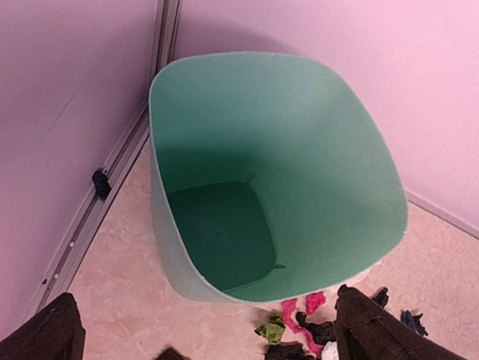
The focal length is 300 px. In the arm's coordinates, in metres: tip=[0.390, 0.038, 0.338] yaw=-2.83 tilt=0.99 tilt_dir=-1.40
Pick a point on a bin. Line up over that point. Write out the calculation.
Bin: at (279, 201)
Where the gripper would land: (158, 317)
Offset right in the picture ≈ 0.169 m
Offset up in the picture ≈ 0.161 m
Picture right, in the arm's axes = (cos(yaw), sin(yaw)) = (cos(-2.83), sin(-2.83)) = (-0.952, -0.307)
Picture up, in the arm's axes = (-sin(yaw), cos(yaw)) = (0.307, -0.952)
Move = offset right × picture right + offset up × picture up = 0.169 × (-0.952, -0.307) + 0.161 × (0.307, -0.952) = (-0.111, -0.205) m
Target = tip + move = (0.390, 0.038) + (-0.111, -0.205) = (0.279, -0.167) m
Distance to move = √((-0.111)² + (-0.205)²) = 0.233 m
Lined up before the move (within 0.02 m)? 0.233 ≥ 0.02, so no
